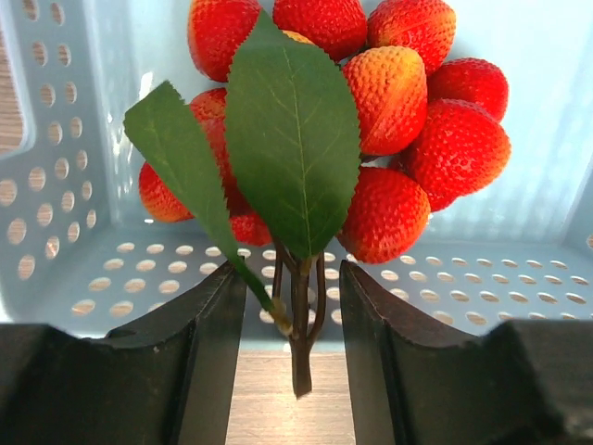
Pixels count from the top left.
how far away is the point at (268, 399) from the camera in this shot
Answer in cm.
26.1
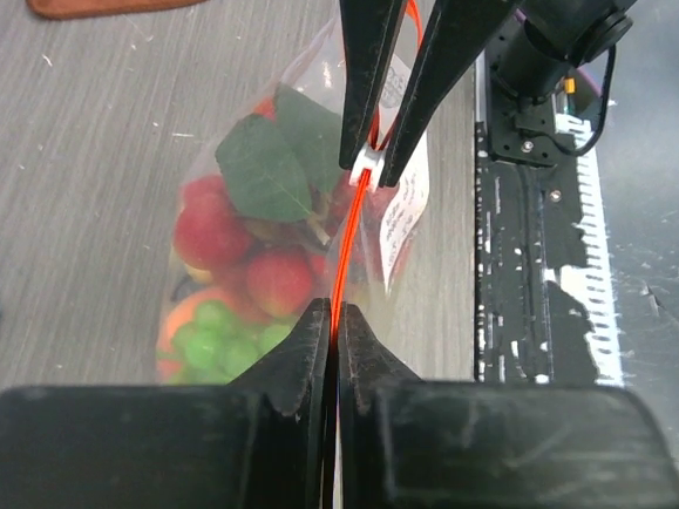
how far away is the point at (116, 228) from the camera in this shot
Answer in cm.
35.7
